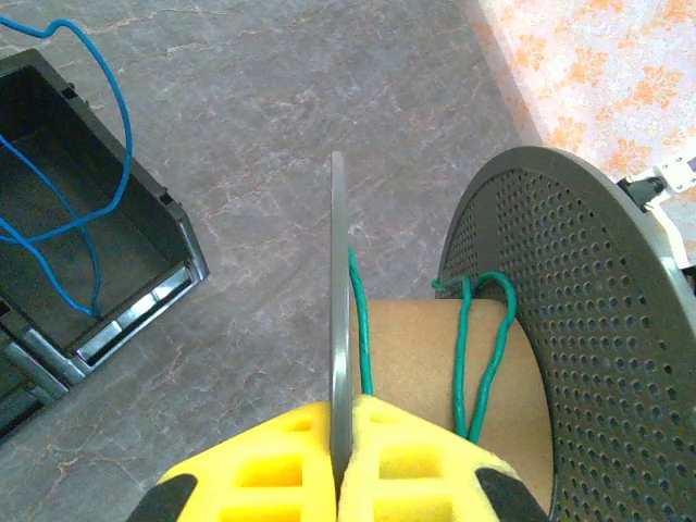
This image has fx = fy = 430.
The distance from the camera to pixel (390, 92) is 0.53 meters.
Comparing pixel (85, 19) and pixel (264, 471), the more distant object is pixel (85, 19).
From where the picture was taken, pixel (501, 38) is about 0.69 meters away.
